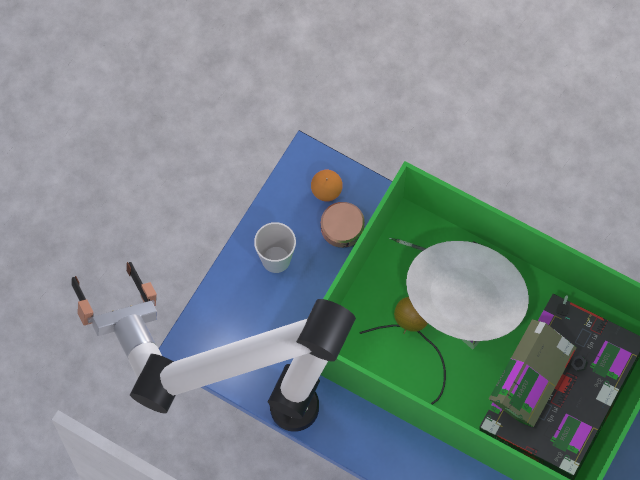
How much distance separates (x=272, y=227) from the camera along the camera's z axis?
3.997 metres

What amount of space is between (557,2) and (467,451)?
5.172 feet

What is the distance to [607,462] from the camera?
12.343 feet

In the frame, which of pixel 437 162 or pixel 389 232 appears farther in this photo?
pixel 437 162

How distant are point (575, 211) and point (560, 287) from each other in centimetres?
91.9

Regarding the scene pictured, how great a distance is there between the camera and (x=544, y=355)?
3.858 metres

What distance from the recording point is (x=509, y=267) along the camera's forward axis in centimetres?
396.0

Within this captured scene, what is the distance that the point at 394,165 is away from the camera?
16.341ft

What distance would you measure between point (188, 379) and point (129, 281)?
1415 millimetres

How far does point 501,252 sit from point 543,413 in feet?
1.141

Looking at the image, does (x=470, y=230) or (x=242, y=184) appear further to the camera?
(x=242, y=184)

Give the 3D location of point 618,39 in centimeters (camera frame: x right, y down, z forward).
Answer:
(72.2, -48.5, 508.9)

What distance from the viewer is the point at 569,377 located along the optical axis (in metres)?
3.924

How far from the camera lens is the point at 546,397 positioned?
12.714ft

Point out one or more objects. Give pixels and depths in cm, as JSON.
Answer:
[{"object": "cup", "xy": [275, 246], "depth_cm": 407.2}]

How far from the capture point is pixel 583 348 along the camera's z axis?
12.938ft

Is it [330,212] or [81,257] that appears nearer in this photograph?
[330,212]

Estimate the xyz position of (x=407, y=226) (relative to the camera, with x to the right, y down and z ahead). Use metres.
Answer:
(0.170, -0.026, 4.089)
